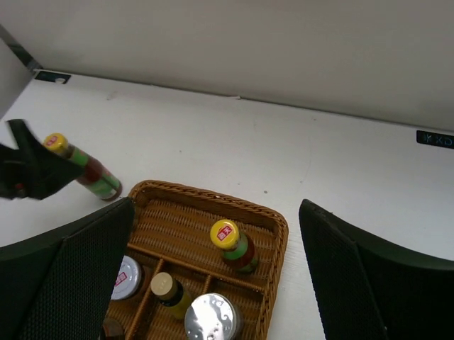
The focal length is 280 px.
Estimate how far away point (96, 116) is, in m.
0.69
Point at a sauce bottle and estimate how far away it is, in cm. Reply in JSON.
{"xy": [172, 295], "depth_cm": 35.3}
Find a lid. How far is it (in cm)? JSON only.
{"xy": [130, 273], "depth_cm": 40.4}
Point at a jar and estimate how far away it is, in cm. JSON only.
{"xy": [213, 318], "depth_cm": 31.8}
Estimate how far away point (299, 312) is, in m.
0.45
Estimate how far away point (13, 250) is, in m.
0.08
